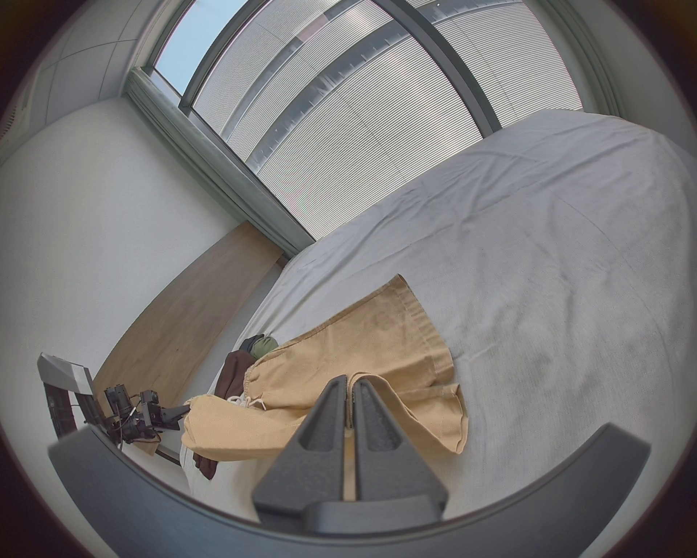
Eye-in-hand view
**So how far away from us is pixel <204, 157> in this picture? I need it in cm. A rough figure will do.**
It's 96 centimetres away.

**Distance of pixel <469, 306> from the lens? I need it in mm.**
Its depth is about 234 millimetres.

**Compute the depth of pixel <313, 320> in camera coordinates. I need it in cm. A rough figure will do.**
Maybe 52 centimetres.

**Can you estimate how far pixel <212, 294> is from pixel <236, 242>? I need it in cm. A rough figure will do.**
Roughly 42 centimetres.

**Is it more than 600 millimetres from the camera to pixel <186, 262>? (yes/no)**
yes

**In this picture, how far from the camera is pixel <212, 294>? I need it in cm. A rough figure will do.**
It's about 93 centimetres away.

